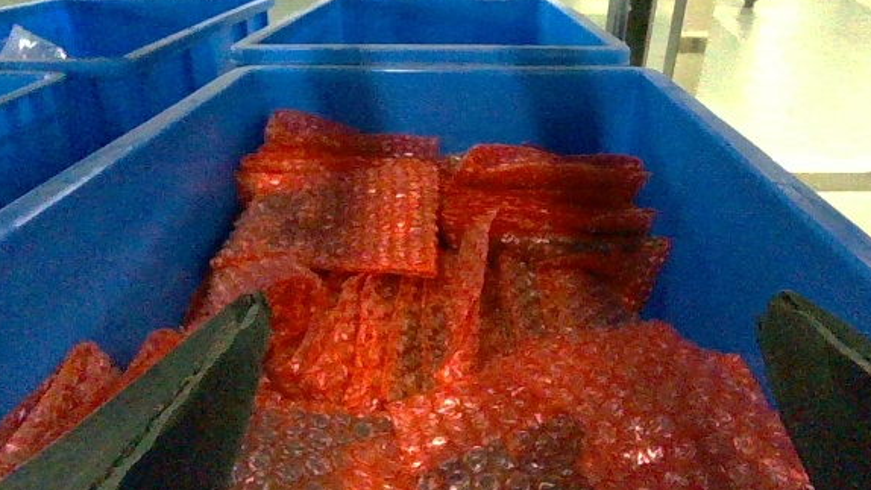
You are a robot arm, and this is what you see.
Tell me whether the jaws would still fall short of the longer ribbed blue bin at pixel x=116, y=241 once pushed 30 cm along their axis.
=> no
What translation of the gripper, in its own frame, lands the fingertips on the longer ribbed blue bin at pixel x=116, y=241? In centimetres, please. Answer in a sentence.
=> Shift 17.9 cm to the left, 11.2 cm down and 16.6 cm forward.
